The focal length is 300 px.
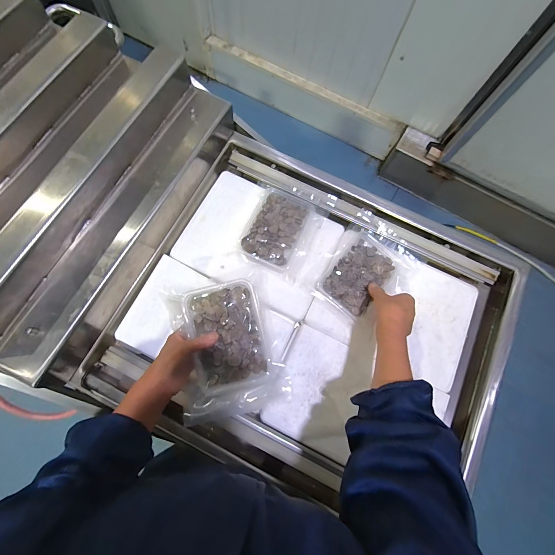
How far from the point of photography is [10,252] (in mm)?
416

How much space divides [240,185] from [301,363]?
15.15 inches

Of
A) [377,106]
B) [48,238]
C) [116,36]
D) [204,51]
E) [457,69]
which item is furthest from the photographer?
[204,51]

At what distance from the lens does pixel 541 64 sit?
86.8cm

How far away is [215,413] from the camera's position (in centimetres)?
45.8

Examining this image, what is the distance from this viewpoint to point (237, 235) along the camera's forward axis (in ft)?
1.96

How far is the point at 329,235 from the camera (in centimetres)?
62.5

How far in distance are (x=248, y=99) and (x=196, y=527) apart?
76.39 inches

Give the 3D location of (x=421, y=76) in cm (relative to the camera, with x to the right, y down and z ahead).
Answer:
(57.9, -81.0, 121.0)

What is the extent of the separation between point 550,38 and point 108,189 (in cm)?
120.8

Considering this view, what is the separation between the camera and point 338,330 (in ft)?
1.89

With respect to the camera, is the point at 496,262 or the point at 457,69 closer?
the point at 496,262

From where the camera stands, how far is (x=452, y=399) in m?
0.61

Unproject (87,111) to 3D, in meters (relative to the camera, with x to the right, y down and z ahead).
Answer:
(-0.373, -0.326, 0.576)

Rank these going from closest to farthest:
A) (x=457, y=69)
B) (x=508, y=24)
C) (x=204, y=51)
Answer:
(x=508, y=24) → (x=457, y=69) → (x=204, y=51)

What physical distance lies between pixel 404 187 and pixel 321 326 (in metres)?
1.24

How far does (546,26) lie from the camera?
2.932 ft

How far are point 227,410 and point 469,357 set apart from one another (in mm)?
508

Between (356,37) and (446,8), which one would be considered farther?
(356,37)

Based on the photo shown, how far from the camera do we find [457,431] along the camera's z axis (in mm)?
581

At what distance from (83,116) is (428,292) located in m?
0.77

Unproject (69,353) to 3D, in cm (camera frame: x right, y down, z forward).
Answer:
(-34.4, 12.5, 48.8)

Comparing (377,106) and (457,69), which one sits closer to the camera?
(457,69)
